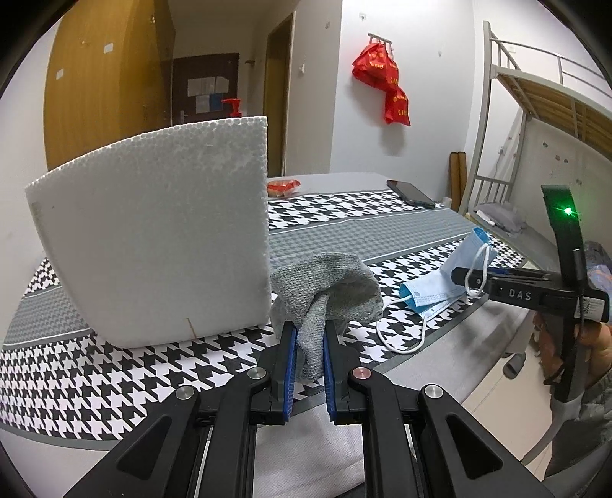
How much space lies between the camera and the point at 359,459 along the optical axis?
0.113m

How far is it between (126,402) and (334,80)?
1.621m

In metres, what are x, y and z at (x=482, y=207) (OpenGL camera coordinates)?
(1.227, 0.419, -1.284)

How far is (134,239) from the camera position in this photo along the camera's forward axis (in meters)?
0.115

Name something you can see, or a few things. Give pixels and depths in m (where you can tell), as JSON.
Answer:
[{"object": "grey knitted sock", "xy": [328, 290], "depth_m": 0.121}, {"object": "bunk bed", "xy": [536, 115]}, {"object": "white foam box", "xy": [153, 245], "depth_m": 0.123}]

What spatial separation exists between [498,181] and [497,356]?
6.039 feet

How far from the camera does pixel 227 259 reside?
0.151 meters

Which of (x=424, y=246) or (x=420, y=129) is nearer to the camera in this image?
(x=424, y=246)

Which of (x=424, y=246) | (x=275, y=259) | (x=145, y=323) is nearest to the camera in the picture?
(x=145, y=323)

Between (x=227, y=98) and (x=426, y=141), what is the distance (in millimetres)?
2992

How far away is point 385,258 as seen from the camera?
302 mm

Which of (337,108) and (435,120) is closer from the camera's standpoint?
(337,108)

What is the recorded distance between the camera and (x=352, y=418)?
0.065 meters

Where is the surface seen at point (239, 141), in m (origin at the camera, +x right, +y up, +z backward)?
(-0.037, 0.068, -0.111)

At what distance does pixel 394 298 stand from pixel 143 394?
0.841ft

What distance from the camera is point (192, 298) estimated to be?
6.20 inches

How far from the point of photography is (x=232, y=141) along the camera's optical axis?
0.110 meters

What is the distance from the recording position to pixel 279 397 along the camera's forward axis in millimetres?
69
